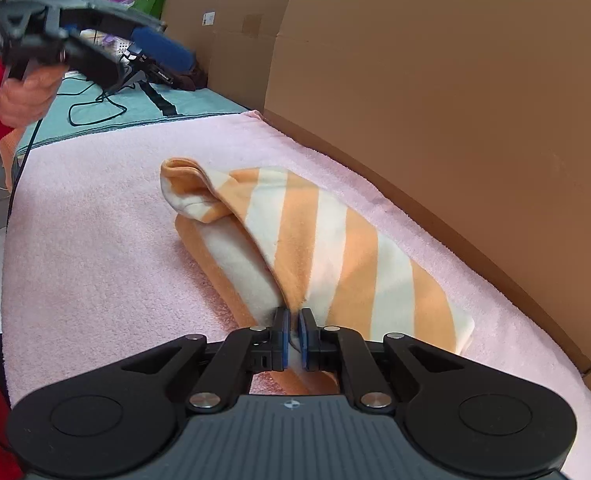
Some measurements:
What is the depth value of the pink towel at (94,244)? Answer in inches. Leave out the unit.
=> 7.4
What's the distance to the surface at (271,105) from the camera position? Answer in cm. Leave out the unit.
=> 43.2
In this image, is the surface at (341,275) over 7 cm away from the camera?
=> Yes
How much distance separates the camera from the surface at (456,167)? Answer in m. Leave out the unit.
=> 0.284
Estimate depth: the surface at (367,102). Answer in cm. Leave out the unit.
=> 33.1
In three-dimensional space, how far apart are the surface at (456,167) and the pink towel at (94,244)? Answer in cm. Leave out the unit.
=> 35.9
